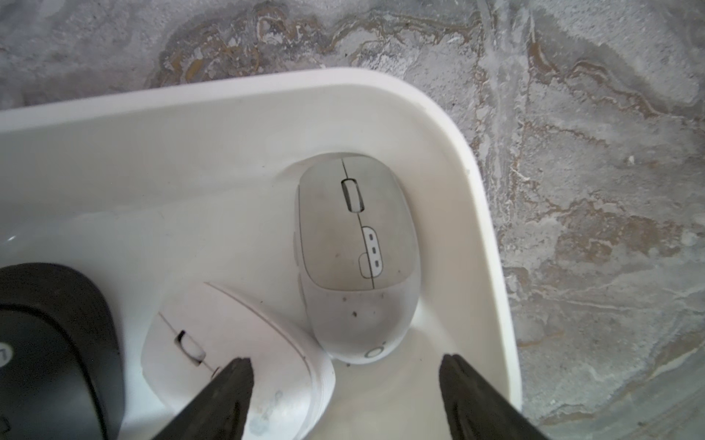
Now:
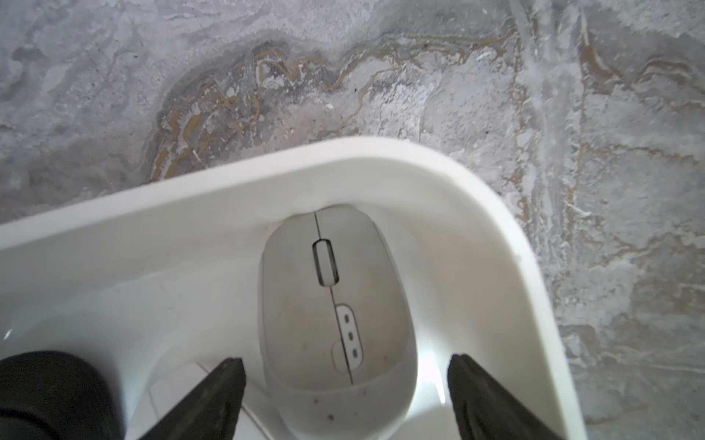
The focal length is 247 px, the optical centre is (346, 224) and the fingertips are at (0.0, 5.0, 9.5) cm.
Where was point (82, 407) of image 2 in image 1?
[86, 313]
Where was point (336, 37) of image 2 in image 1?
[331, 6]
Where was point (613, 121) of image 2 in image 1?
[549, 106]
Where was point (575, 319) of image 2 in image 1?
[513, 262]
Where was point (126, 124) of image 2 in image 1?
[128, 60]
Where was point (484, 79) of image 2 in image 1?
[453, 59]
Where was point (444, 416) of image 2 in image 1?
[426, 340]
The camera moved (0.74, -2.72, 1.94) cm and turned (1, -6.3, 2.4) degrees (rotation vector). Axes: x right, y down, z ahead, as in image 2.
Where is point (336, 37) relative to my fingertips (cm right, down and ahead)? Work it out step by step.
In image 1: (331, 6)
Lens distortion: small, but non-square pixels can throw off triangulation
Depth by eye ≈ 13.1 cm
Right of the camera ≈ -0.5 cm
Down from the camera ≈ -9.3 cm
Offset = (right, down, depth) - fingertips = (-0.5, -9.3, 13.1) - (0.0, 5.0, 9.5) = (-0.5, -14.3, 3.6) cm
Is that point where the fingertips would close? no
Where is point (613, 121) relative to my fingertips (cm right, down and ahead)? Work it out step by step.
In image 1: (549, 106)
Lens distortion: small
Without the rotation = (549, 106) rotated by (-1, 6.3, -2.4) degrees = (591, 90)
Shift in y = 90 - 121 = -31 px
Pixels from centre = 90 - 224 = -134 px
Depth = (focal length · move down - pixels from centre · move ahead) / shift = (247 · (-2.72) - (-134) · 1.94) / (-31) = (-671.84 - (-259.96)) / (-31) = -411.88 / (-31) = 13.3 cm
Right of the camera ≈ 14.4 cm
Down from the camera ≈ -5.3 cm
Offset = (right, down, depth) - fingertips = (14.4, -5.3, 13.3) - (0.0, 5.0, 9.5) = (14.4, -10.3, 3.8) cm
Is that point where the fingertips would close? no
